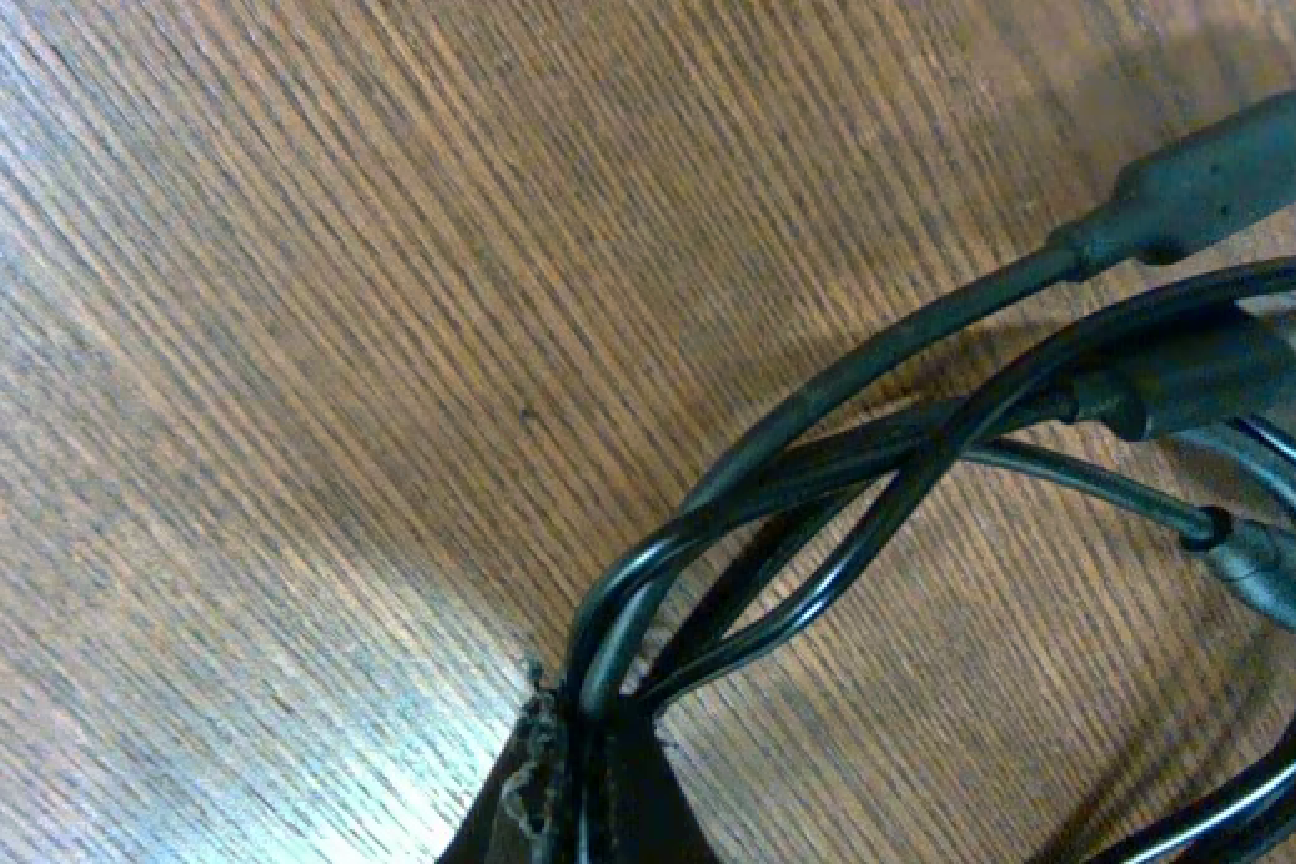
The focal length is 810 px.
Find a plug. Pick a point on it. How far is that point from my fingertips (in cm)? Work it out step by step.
Where the fingertips would meet: pixel (593, 737), depth ≈ 9.5 cm
Plug: pixel (1239, 171), depth ≈ 9.1 cm
Ahead = object depth − fingertip depth = 9.1 − 9.5 = -0.4 cm
Right of the fingertips ≈ 7.3 cm
Down from the fingertips ≈ -6.5 cm
Straight-line distance = √(ahead² + right² + down²) = √((-0.4)² + 7.3² + (-6.5)²) = 9.8 cm
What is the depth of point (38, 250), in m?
0.086
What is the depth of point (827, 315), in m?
0.099
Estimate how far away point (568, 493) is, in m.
0.100
